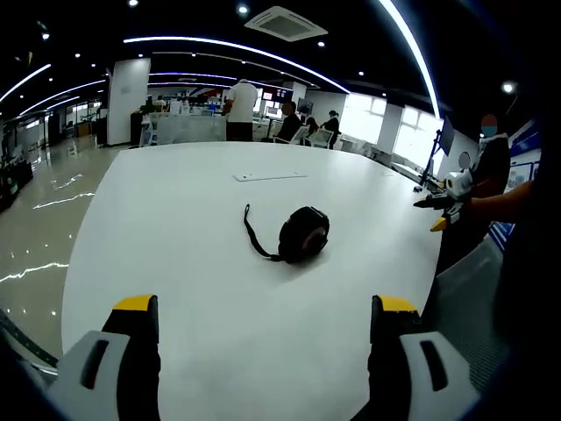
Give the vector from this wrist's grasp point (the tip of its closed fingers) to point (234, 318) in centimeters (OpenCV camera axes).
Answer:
(-5.1, 6.4, 7.7)

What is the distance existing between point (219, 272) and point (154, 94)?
715.9 centimetres

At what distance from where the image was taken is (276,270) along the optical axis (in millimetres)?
276

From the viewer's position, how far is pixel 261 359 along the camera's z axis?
154 millimetres

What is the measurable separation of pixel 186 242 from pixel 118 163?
0.610 meters

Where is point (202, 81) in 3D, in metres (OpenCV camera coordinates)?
(-2.568, -4.877, 5.001)

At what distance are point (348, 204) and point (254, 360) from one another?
51.8 centimetres

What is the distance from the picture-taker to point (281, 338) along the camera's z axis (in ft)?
0.591

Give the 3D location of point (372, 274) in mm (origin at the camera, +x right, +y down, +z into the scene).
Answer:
(182, 109, 296)

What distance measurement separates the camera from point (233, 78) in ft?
17.172

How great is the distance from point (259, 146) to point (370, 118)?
19.456 feet

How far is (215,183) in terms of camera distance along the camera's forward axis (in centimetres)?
50.3

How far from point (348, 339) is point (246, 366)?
13.0 cm

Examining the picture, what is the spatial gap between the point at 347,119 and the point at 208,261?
23.420 feet

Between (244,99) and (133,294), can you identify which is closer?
(133,294)

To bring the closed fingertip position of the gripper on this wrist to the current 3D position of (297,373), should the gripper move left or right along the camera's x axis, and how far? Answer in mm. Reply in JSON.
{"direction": "right", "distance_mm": 22}

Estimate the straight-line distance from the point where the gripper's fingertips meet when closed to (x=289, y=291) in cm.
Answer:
13.9

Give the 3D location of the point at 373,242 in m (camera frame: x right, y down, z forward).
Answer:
(0.238, 0.063, 0.393)

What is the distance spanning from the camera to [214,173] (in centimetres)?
57.0

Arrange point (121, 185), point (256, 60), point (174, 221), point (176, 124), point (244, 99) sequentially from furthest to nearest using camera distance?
point (256, 60) → point (244, 99) → point (176, 124) → point (121, 185) → point (174, 221)

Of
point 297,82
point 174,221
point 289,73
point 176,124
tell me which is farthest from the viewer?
point 297,82

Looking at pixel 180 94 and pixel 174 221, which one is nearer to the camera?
pixel 174 221

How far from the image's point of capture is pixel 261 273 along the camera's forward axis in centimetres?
26.5

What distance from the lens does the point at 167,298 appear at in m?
0.190

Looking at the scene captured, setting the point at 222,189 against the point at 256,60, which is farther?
the point at 256,60

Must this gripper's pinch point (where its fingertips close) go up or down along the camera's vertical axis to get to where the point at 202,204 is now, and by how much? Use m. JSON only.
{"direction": "up", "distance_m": 0.084}

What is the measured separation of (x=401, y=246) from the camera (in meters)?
0.402
